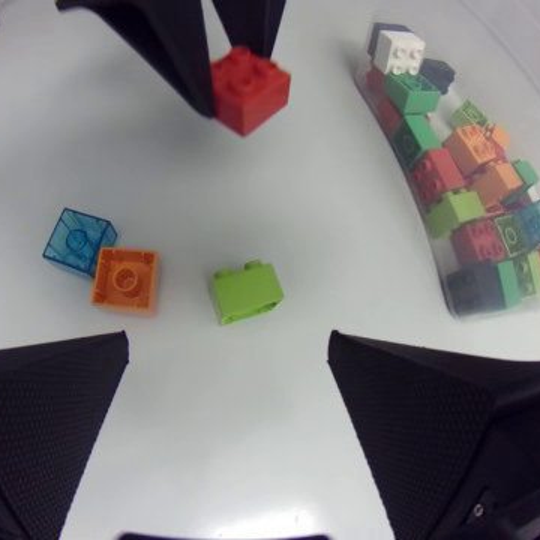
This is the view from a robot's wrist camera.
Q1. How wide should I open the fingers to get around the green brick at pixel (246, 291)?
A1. Approximately 2.3 centimeters.

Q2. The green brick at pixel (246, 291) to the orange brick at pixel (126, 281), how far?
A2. Approximately 6.6 centimeters.

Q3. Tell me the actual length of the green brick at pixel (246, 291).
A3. Approximately 3.4 centimeters.

